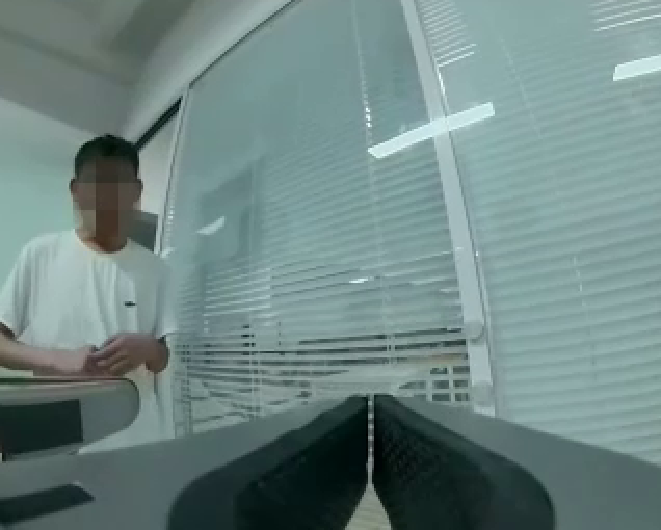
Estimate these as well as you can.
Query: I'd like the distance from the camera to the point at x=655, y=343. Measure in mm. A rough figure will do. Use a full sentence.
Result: From the viewpoint of this photo, the point at x=655, y=343 is 261 millimetres away.
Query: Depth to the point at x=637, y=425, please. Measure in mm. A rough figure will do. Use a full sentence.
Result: The depth at the point at x=637, y=425 is 263 millimetres.
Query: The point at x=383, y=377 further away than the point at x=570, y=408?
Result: Yes
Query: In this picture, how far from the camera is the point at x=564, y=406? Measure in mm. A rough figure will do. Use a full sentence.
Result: The distance between the lens and the point at x=564, y=406 is 327 millimetres.
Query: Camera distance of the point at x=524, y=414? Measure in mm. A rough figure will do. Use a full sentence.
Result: The point at x=524, y=414 has a depth from the camera of 359 millimetres.
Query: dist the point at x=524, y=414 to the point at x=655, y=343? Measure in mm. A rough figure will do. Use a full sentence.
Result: Measured in 3D, the distance from the point at x=524, y=414 to the point at x=655, y=343 is 197 millimetres.
